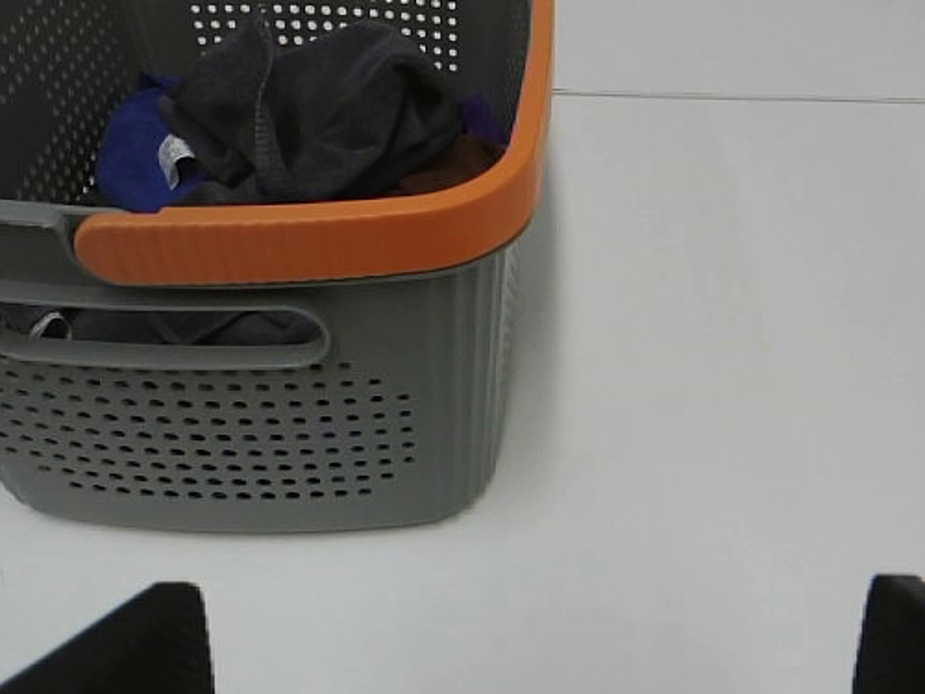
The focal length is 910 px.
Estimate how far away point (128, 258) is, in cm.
28.2
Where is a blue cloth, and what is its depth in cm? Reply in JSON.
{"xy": [132, 176], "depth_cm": 49.2}
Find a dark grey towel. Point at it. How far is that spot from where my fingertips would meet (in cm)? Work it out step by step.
Where the fingertips would meet: at (532, 644), depth ≈ 12.1 cm
Dark grey towel: at (333, 119), depth ≈ 46.7 cm
Ahead = object depth - fingertip depth = 46.7 - 12.1 = 34.6 cm
Right of the fingertips ≈ -10.1 cm
Down from the fingertips ≈ -17.7 cm
Total distance = sqrt(ahead^2 + right^2 + down^2) = sqrt(34.6^2 + (-10.1)^2 + (-17.7)^2) = 40.2 cm
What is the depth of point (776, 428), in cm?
48.0
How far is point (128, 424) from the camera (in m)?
0.358
